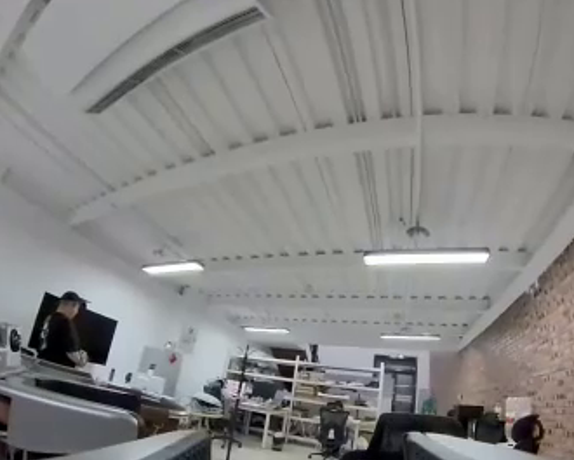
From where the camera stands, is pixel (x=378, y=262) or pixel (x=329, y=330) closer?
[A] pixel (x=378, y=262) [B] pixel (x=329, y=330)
A
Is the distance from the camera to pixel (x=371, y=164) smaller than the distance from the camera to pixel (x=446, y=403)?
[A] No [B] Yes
B
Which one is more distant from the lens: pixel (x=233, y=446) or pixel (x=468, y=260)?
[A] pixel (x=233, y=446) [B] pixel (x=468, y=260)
A
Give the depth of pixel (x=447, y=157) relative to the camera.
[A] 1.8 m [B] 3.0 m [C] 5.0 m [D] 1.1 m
A
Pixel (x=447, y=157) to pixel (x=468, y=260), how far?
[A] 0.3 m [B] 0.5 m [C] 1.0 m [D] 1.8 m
C
